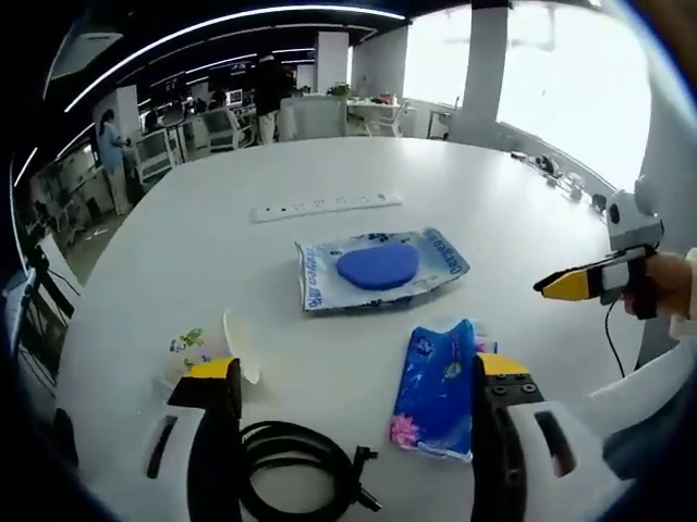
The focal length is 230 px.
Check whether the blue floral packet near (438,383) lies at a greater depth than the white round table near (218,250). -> nope
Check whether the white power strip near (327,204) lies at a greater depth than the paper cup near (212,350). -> yep
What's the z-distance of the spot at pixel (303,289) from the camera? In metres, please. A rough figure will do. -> about 0.25 m
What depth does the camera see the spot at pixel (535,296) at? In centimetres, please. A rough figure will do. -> about 28 cm
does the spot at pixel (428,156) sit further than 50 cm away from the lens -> yep
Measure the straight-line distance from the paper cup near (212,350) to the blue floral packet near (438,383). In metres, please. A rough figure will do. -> about 0.20 m
